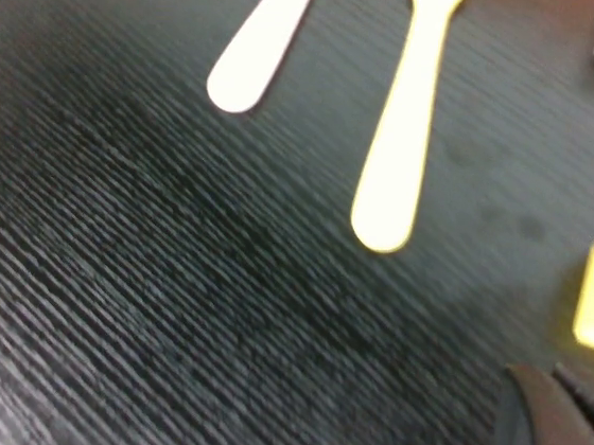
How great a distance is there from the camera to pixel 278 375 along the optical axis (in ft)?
0.813

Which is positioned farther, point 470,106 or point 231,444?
point 470,106

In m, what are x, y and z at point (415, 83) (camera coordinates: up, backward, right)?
(0.058, -0.270, 0.049)

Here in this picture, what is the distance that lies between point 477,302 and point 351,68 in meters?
0.112

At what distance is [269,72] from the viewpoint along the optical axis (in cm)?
27.9

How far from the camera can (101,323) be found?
25.5 centimetres

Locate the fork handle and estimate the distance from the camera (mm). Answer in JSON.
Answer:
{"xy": [402, 131], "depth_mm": 263}

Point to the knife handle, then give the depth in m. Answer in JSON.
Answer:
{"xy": [260, 45], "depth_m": 0.281}

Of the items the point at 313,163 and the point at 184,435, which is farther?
the point at 313,163

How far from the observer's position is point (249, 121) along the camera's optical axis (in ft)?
0.905

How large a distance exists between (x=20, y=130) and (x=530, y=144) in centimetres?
21.5

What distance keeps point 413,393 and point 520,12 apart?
17.0cm

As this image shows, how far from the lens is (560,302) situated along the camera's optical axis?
252 mm

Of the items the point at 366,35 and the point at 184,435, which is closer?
the point at 184,435

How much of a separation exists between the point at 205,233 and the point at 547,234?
138 millimetres

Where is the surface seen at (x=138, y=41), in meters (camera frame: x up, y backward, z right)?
(0.080, -0.287, -0.070)

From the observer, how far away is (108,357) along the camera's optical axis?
252mm

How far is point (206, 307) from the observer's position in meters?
0.256

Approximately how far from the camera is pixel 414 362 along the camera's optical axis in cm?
24.7
